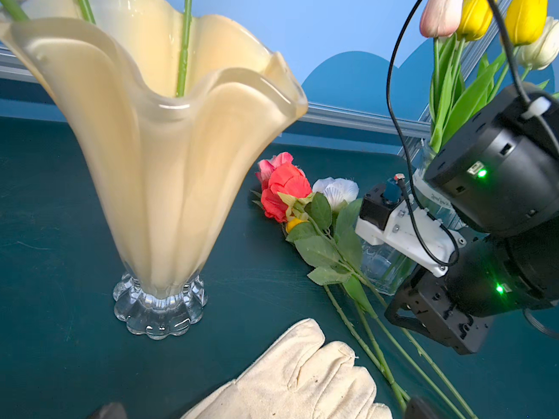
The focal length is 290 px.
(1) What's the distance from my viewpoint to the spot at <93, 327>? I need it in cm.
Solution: 23.9 cm.
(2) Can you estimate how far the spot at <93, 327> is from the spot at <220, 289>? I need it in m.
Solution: 0.123 m.
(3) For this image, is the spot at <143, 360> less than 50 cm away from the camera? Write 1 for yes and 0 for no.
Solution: 1
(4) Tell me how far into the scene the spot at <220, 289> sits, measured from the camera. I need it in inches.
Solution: 12.2 in.
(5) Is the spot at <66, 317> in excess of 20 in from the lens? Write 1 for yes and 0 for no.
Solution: 0
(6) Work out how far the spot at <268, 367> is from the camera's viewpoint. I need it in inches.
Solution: 10.2 in.
